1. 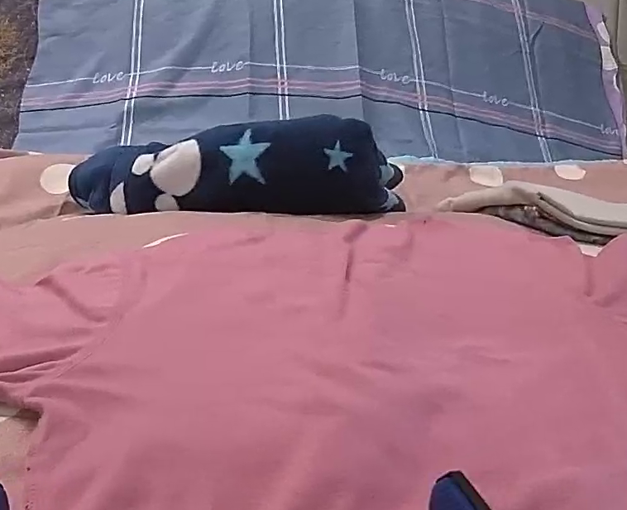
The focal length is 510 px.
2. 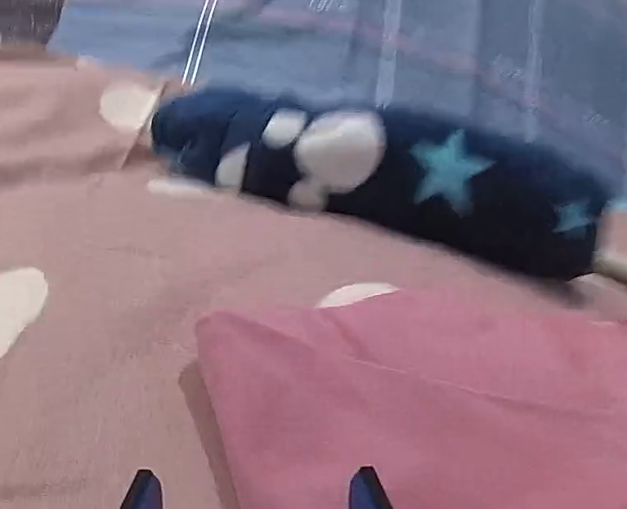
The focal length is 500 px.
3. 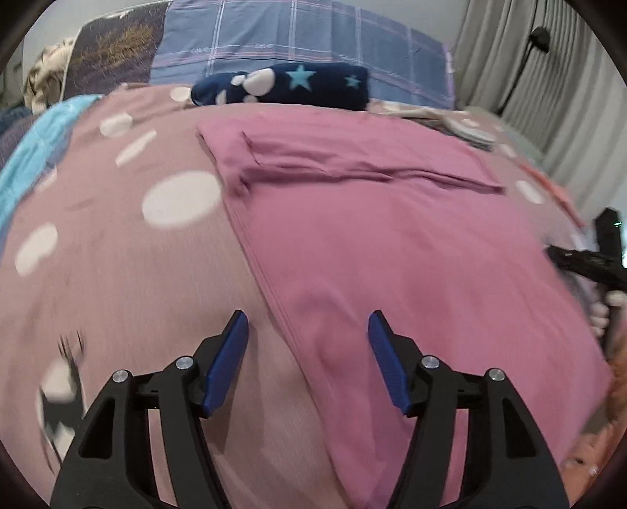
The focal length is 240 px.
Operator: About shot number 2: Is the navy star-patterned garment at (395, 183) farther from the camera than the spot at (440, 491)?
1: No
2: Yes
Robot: 2: Yes
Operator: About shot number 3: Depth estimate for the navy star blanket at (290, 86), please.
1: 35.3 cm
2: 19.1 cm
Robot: 1: 35.3 cm
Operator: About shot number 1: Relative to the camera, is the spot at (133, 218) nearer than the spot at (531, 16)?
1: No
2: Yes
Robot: 2: Yes
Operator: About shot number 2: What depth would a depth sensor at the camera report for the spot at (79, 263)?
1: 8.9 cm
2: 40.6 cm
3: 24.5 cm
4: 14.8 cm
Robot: 3: 24.5 cm
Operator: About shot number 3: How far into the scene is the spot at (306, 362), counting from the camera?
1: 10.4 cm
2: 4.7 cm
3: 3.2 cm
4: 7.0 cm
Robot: 1: 10.4 cm
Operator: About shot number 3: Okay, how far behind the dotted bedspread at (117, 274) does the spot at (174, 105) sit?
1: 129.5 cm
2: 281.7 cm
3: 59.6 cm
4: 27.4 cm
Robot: 4: 27.4 cm
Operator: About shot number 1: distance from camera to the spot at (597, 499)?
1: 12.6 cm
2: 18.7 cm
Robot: 2: 18.7 cm
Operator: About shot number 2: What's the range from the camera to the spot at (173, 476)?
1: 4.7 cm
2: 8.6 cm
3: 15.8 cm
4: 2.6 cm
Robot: 3: 15.8 cm
